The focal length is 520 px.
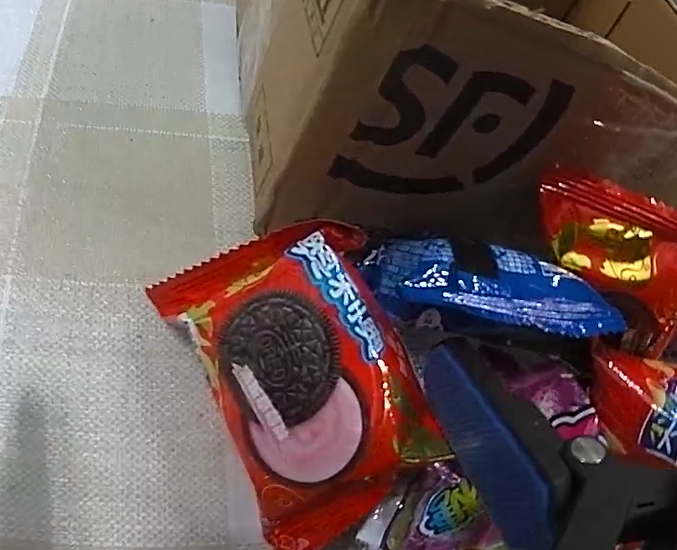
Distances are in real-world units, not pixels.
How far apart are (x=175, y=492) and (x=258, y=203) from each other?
4.49 inches

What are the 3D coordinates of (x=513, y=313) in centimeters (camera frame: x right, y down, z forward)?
(5.5, 1.3, 15.6)

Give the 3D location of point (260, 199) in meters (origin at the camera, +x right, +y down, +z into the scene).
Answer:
(-0.031, -0.030, 0.204)

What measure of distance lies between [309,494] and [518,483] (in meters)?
0.075

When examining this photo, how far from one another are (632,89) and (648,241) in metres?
0.051

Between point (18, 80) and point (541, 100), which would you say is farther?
point (18, 80)

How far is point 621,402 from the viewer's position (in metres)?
0.169

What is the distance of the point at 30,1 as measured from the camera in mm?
234

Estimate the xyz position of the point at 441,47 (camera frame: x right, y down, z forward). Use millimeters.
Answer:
(29, -57, 125)

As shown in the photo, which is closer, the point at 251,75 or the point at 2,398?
the point at 2,398

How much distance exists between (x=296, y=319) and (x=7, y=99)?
0.586ft

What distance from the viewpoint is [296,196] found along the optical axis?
0.179m

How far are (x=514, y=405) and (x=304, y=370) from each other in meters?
0.062

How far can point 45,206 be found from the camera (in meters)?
0.185

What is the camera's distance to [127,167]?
8.20 inches

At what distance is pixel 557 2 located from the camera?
334 mm

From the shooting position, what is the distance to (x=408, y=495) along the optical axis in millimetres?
162

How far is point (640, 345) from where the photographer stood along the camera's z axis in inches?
6.99

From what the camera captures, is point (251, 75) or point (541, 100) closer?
point (541, 100)

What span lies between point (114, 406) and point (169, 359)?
2.7cm

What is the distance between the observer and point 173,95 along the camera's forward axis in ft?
0.779
